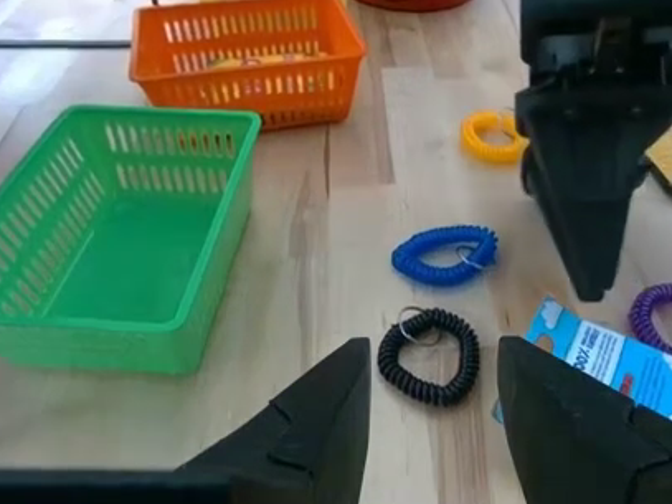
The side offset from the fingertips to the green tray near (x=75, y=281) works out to 0.18 m to the left.
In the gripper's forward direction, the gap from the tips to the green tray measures 0.17 m.
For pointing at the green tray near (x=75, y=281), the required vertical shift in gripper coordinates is down.
